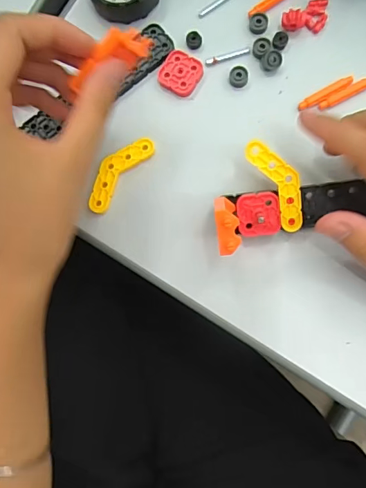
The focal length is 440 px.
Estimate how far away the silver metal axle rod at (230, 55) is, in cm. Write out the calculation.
Endpoints: (204, 63), (250, 49)
Physical size ≈ 3.2 cm
Size in the image = √((250 − 204)² + (63 − 49)²) = 48 px
Distance from the camera = focal length × physical size ÷ size in the image = 440 × 3.2 ÷ 48 = 29.3 cm
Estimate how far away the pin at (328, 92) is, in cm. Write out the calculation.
Endpoints: (297, 109), (353, 77)
Physical size ≈ 4.1 cm
Size in the image = √((353 − 297)² + (109 − 77)²) = 64 px
Distance from the camera = focal length × physical size ÷ size in the image = 440 × 4.1 ÷ 64 = 28.2 cm
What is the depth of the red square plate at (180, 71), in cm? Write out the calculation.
Endpoints: (191, 55), (169, 91)
Physical size ≈ 2.8 cm
Size in the image = √((191 − 169)² + (91 − 55)²) = 42 px
Distance from the camera = focal length × physical size ÷ size in the image = 440 × 2.8 ÷ 42 = 29.3 cm
